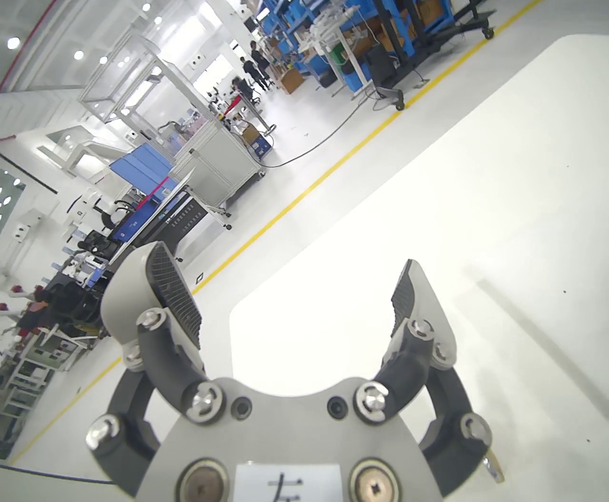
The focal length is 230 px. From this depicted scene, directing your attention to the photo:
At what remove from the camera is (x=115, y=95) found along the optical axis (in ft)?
8.521

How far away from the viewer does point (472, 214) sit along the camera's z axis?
1.095 ft

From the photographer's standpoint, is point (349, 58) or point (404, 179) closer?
point (404, 179)

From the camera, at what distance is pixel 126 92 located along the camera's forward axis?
243.6 centimetres

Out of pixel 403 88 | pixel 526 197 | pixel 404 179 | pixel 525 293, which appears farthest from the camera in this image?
pixel 403 88

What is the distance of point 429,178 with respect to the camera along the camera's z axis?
0.421 metres

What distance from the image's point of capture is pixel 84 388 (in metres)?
2.903

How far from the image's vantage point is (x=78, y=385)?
10.240 feet

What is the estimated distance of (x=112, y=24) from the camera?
14.938ft

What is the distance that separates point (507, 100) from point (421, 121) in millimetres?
1565

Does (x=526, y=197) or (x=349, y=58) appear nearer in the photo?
(x=526, y=197)

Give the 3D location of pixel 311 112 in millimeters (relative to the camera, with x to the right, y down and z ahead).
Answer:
(248, -2188, 3549)

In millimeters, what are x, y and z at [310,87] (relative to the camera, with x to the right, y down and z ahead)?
(292, -3354, 4565)

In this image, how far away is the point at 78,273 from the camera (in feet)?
13.755

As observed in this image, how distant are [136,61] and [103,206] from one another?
2.033 metres

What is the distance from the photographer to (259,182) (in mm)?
3174

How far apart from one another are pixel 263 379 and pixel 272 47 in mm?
8186

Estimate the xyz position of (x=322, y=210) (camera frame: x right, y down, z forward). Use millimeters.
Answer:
(214, -330, 1864)

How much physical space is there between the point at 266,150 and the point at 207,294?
270.3 cm

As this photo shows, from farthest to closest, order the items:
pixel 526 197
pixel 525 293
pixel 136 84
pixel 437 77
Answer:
pixel 136 84 > pixel 437 77 > pixel 526 197 > pixel 525 293

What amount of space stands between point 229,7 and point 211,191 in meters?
5.750

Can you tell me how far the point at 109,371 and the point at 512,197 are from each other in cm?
391.3

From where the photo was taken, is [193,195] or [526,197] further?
[193,195]
